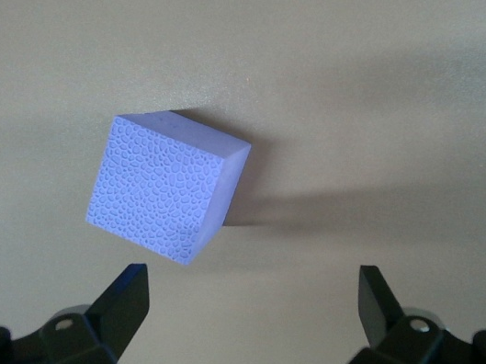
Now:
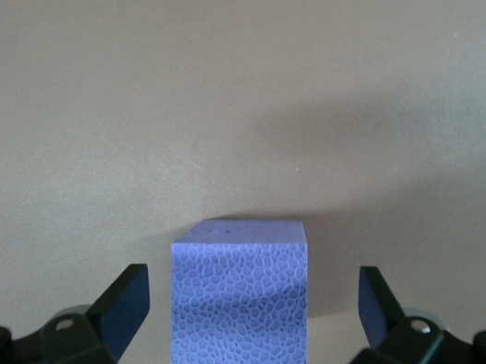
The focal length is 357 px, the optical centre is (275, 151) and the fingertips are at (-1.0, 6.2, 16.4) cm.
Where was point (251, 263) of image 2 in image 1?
[172, 156]
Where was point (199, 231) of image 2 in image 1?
[152, 117]
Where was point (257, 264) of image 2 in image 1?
[176, 159]
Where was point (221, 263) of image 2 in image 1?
[148, 147]
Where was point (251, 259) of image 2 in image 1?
[173, 153]
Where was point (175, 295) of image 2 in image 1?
[105, 159]
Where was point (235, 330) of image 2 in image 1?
[144, 205]
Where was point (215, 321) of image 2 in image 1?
[130, 191]
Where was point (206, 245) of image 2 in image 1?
[141, 128]
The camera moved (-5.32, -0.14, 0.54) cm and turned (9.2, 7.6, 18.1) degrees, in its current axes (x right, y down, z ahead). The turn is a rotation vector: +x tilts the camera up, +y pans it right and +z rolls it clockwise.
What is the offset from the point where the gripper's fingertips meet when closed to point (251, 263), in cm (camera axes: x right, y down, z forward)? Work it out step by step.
In image 1: (172, 156)
Lens distortion: small
With the camera's turn undone = (172, 156) rotated by (-9.2, -7.6, -18.1) degrees = (133, 257)
Disparity in x = 133 − 251 = -118 px
Pixels from centre = 133 − 275 = -142 px
Depth = (focal length × move right − pixels from centre × move ahead) / disparity = (357 × (-5.32) − (-142) × 0.54) / (-118) = (-1899.24 − (-76.68)) / (-118) = -1822.56 / (-118) = 15.4 cm
Right of the camera = (x − centre x) × depth / focal length = (251 − 275) × 15.4 / 357 = -1.0 cm
Down from the camera = (y − centre y) × depth / focal length = (263 − 151) × 15.4 / 357 = 4.8 cm
Offset = (right, down, depth) − fingertips = (-1.0, 4.8, 15.4) − (-1.0, 6.2, 16.4) = (0.0, -1.4, -1.0) cm
Between the fingers? maybe
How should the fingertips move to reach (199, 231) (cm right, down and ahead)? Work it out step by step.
In image 1: (152, 117)
Lens distortion: small
With the camera's turn undone = (152, 117) rotated by (-9.2, -7.6, -18.1) degrees = (100, 224)
Disparity in x = 100 − 199 = -99 px
Pixels from centre = 100 − 275 = -175 px
Depth = (focal length × move right − pixels from centre × move ahead) / disparity = (357 × (-5.32) − (-175) × 0.54) / (-99) = (-1899.24 − (-94.5)) / (-99) = -1804.74 / (-99) = 18.2 cm
Right of the camera = (x − centre x) × depth / focal length = (199 − 275) × 18.2 / 357 = -3.9 cm
Down from the camera = (y − centre y) × depth / focal length = (231 − 151) × 18.2 / 357 = 4.1 cm
Offset = (right, down, depth) − fingertips = (-3.9, 4.1, 18.2) − (-1.0, 6.2, 16.4) = (-2.9, -2.1, 1.8) cm
Between the fingers? no
